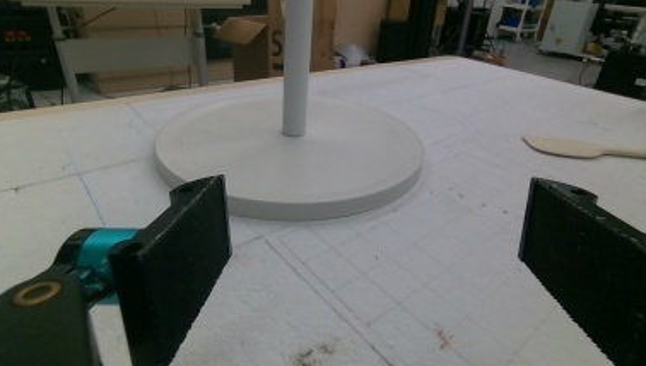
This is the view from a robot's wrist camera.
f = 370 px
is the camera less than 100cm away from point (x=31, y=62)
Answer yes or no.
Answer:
no
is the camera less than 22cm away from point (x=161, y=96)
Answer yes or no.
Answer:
no
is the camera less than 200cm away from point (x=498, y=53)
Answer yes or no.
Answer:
no
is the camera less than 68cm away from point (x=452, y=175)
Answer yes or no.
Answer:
yes
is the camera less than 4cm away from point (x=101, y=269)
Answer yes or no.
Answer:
no
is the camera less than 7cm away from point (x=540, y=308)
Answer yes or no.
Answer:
no
